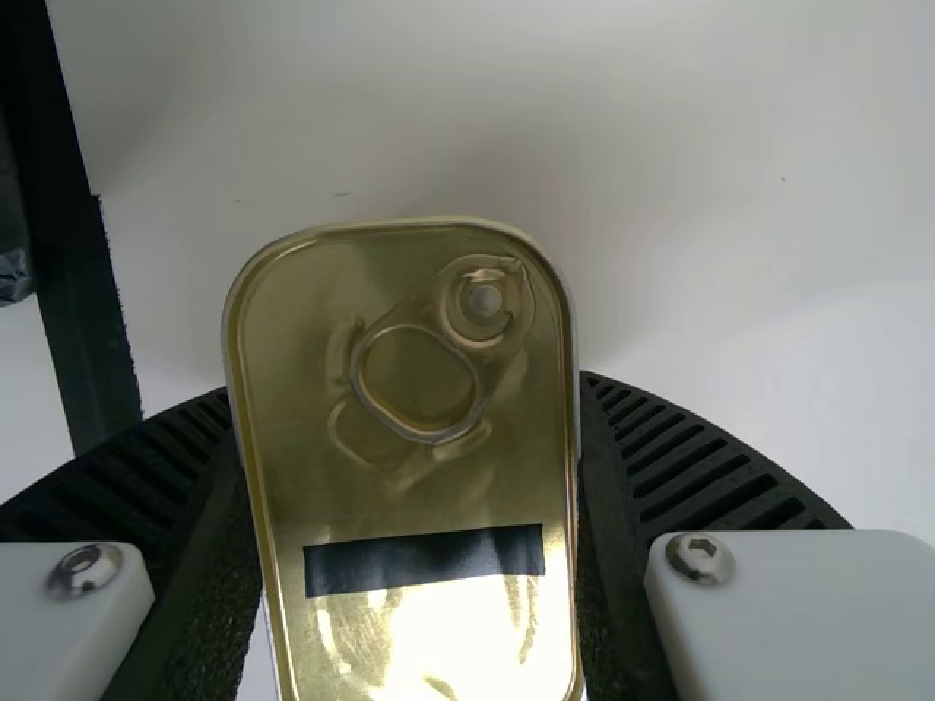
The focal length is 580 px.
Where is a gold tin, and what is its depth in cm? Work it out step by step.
Pixel: (401, 351)
Endpoints: (244, 463), (575, 457)
Size in the image = √((575 - 244)² + (463 - 457)²) = 331 px
Physical size ≈ 5.2 cm
Distance from the camera = focal length × physical size / size in the image = 580 × 5.2 / 331 = 9.1 cm
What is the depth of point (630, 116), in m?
0.144
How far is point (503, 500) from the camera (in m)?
0.093
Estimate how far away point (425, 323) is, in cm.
8.9
